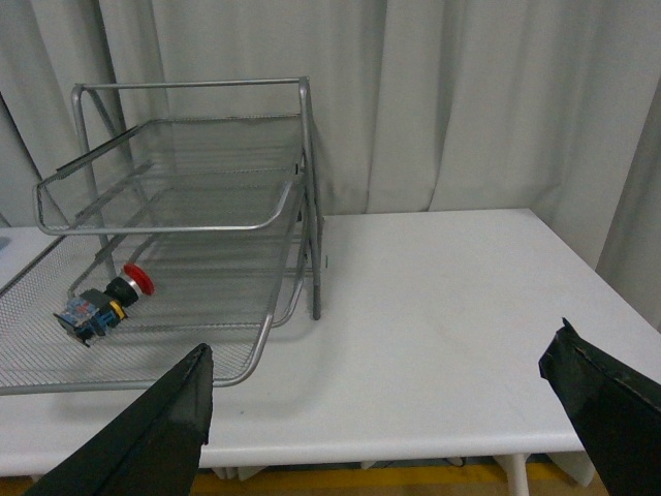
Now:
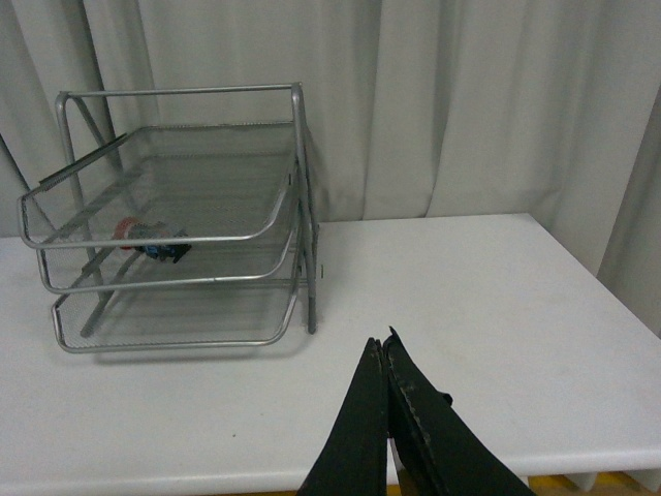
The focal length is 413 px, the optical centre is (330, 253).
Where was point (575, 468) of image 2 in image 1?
[571, 446]
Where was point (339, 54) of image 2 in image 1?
[345, 50]
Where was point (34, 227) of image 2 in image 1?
[48, 215]
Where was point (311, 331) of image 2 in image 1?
[316, 317]
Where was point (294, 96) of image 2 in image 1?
[302, 90]
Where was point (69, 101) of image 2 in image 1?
[84, 93]
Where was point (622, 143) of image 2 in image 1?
[621, 138]
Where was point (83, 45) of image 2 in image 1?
[97, 40]
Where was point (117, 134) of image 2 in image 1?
[128, 126]
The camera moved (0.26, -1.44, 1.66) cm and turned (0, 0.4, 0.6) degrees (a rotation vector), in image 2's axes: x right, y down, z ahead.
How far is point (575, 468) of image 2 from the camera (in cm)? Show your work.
Same point in image 1: (571, 446)
Lens distortion: small
Corrected for the turn = (571, 446) rotated by (0, -0.4, -0.6) degrees = (569, 443)
Disparity in y = 443 - 468 = -25 px
Pixels from centre = 443 - 253 = 190 px
Depth = (focal length * move down - pixels from centre * move ahead) / disparity = (413 * (-1.44) - 190 * 1.66) / (-25) = (-594.72 - 315.4) / (-25) = -910.12 / (-25) = 36.4 cm
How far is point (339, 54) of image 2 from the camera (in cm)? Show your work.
Same point in image 1: (345, 50)
Lens distortion: small
Corrected for the turn = (345, 50) rotated by (0, -0.4, -0.6) degrees = (340, 50)
Disparity in y = 50 - 54 = -4 px, too small to triangulate
Estimated depth ~ 60.0 cm
